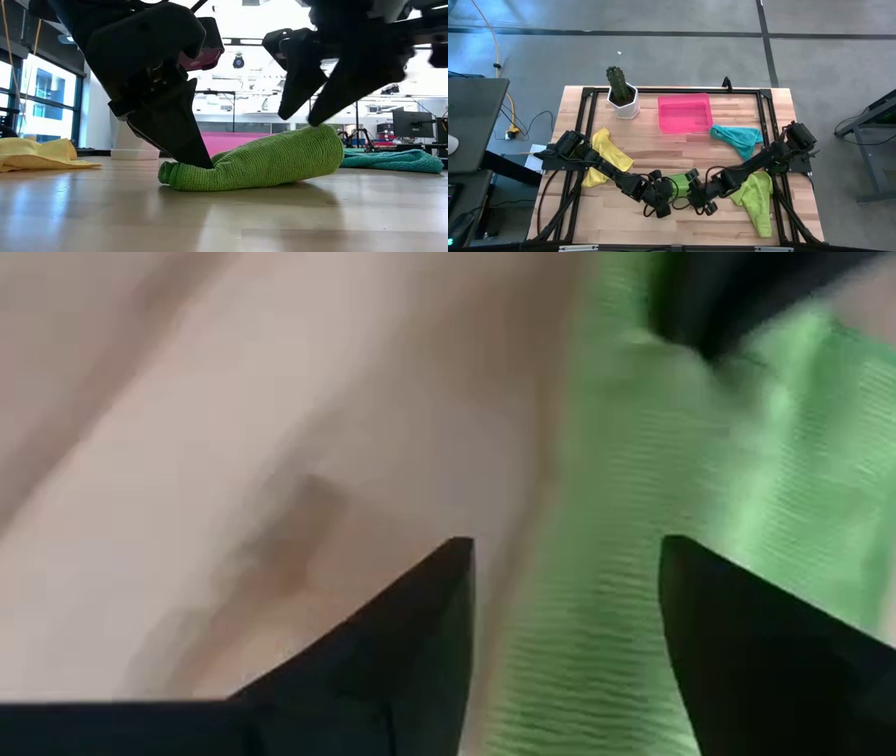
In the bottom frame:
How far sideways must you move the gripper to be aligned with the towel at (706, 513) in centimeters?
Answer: 4.2 centimeters right
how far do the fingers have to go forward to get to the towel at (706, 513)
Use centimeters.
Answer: 5.9 centimeters
